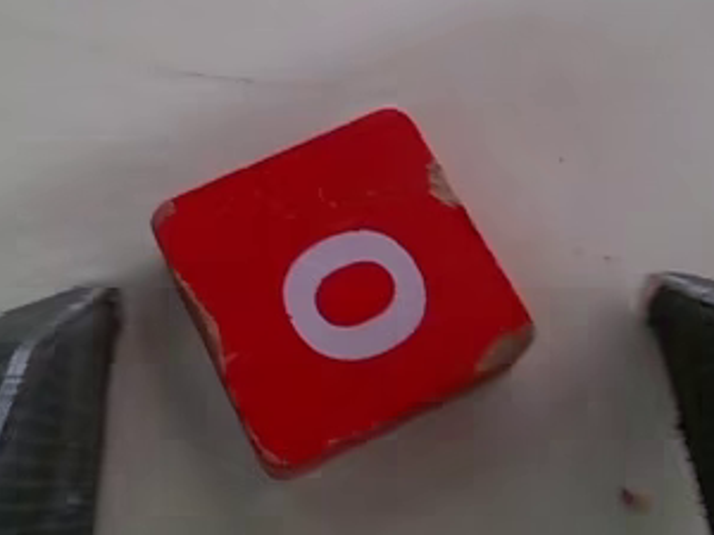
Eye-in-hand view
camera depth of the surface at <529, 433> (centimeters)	10.2
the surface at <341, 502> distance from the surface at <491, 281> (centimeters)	2.8
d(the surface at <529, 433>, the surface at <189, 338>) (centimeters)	3.9
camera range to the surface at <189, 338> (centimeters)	10.5
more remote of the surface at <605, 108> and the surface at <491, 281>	surface at <605, 108>
